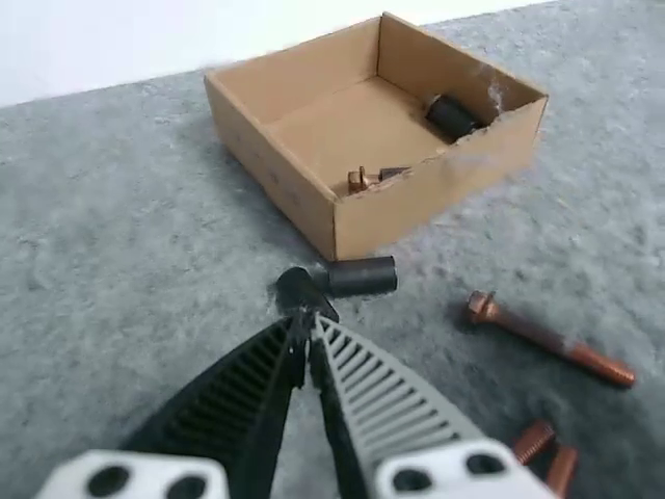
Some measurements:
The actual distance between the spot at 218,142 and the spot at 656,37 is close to 0.391 meters.
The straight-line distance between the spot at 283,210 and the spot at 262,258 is 0.035 meters.
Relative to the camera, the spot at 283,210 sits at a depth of 0.281 meters.
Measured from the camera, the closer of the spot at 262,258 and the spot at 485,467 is the spot at 485,467.
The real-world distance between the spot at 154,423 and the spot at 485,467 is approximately 0.058 meters.
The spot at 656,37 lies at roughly 0.411 meters from the camera.
